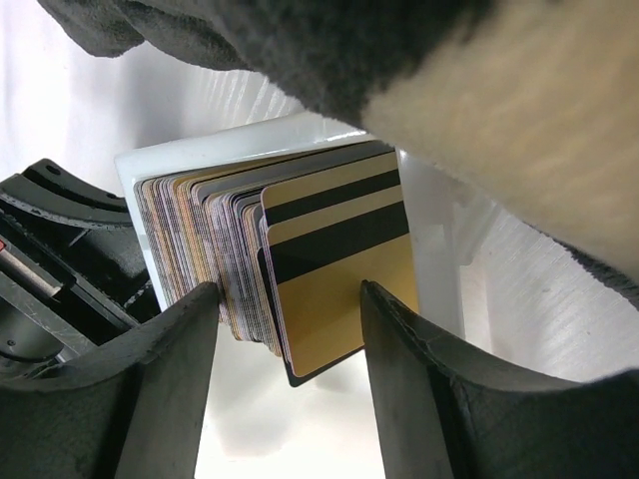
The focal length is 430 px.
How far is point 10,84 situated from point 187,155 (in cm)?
27.3

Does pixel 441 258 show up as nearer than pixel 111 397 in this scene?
No

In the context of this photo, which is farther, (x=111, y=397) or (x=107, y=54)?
(x=107, y=54)

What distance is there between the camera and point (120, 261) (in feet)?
0.682

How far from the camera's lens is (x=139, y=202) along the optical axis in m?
0.159

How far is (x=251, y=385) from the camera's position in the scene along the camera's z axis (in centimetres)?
29.1

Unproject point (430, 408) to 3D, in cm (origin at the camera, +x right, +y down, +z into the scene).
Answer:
(1.9, 2.9, 7.6)

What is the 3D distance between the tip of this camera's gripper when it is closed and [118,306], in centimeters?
10.2

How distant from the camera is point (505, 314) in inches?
7.34

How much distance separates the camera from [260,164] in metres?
0.141

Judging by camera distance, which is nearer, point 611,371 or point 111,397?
point 111,397

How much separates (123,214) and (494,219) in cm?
17.1

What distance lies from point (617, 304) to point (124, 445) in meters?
0.171

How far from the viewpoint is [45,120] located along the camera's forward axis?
0.307 meters

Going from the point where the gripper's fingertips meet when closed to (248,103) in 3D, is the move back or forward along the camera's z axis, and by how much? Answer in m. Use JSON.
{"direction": "forward", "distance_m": 0.064}

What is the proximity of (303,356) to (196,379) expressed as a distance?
36 mm

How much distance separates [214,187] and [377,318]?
66 millimetres

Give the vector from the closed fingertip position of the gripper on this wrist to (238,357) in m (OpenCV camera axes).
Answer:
(-0.044, 0.063, 0.139)

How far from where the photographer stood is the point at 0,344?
0.198m

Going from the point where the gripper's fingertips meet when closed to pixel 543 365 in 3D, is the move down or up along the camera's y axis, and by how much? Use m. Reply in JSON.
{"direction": "down", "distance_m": 0.036}

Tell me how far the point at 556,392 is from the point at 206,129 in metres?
0.220

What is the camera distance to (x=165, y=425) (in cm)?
8.7

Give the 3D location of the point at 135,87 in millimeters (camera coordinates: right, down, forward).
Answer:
(-109, -90, 248)

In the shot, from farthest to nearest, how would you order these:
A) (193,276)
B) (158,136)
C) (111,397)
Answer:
(158,136), (193,276), (111,397)

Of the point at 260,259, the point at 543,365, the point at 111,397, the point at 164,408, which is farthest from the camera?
the point at 543,365

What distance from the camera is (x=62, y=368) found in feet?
0.243

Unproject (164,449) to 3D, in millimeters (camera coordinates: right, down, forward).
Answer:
(-32, 43, 86)
